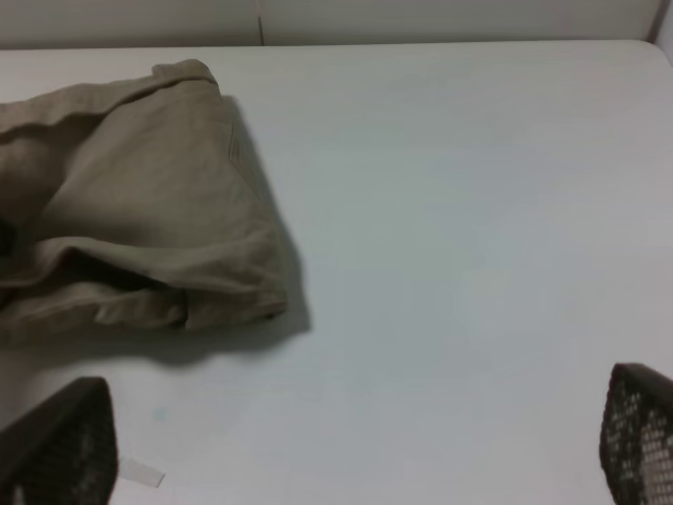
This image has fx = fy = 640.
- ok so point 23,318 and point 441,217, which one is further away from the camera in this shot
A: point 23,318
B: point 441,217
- B
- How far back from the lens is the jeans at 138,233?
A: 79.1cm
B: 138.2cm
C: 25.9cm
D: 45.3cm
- D
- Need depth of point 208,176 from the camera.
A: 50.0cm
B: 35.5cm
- A
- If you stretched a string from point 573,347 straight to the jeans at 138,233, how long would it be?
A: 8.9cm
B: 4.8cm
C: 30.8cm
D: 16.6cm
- C
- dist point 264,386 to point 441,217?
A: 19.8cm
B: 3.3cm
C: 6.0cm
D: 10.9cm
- A
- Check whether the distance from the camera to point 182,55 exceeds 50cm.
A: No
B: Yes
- B
